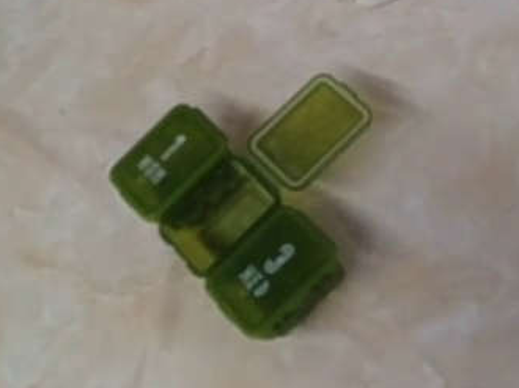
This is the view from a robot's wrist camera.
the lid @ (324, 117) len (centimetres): 4
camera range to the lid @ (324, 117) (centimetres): 28
